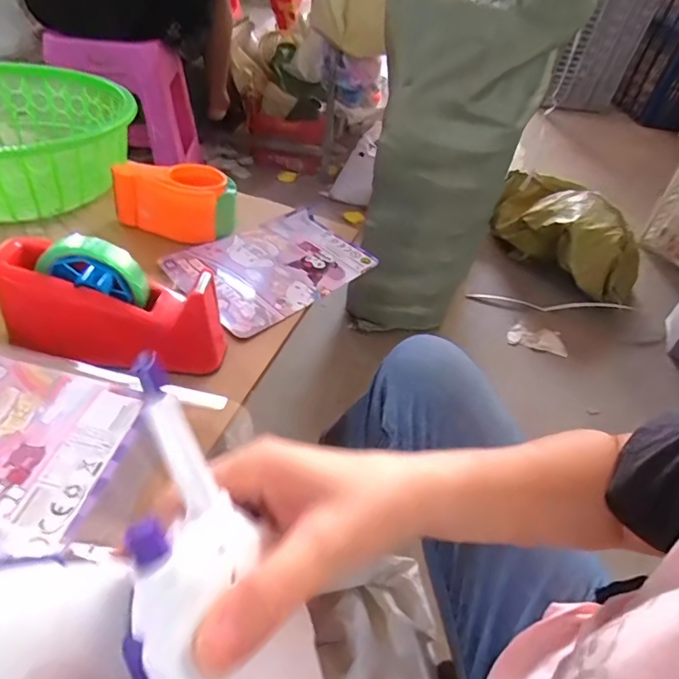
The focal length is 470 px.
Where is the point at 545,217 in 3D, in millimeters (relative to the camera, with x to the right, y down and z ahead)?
(585, -349, 1343)

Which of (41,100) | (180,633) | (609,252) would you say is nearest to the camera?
(180,633)

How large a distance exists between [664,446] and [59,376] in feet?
1.448

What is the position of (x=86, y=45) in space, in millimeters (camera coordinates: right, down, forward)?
(-619, -718, 1154)

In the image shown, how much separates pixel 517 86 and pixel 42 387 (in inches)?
31.36

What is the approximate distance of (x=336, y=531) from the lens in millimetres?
184

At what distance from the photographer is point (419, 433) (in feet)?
1.558

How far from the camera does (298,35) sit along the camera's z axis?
1.904m

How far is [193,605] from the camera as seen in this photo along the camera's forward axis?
157 millimetres

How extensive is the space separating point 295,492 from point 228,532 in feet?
0.107

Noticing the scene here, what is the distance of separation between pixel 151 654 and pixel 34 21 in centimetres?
163.0

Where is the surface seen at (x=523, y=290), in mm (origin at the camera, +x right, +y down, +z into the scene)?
(522, -140, 1339)

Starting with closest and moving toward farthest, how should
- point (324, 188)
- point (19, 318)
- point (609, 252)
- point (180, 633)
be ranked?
point (180, 633), point (19, 318), point (609, 252), point (324, 188)

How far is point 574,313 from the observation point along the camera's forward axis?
1287mm

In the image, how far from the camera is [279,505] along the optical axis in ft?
0.646

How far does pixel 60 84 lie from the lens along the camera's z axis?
2.440ft

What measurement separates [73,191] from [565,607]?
2.336 ft

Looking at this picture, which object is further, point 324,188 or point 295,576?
point 324,188

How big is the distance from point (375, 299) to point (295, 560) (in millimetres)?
955

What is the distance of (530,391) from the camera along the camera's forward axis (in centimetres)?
126.1

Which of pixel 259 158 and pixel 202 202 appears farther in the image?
pixel 259 158

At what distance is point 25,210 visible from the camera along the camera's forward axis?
58.8 centimetres

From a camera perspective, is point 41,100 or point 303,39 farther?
point 303,39
